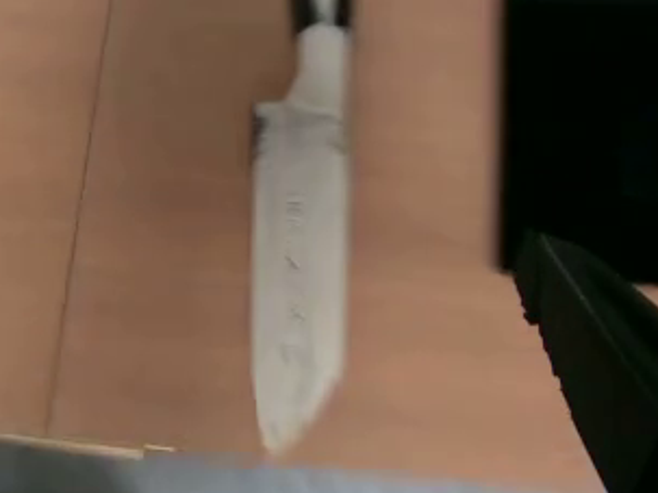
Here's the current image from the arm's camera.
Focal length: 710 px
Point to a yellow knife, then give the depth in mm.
I can't tell, because I don't see any yellow knife.
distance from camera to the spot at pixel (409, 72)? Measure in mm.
Seen from the camera, the spot at pixel (409, 72) lies at a depth of 369 millimeters.
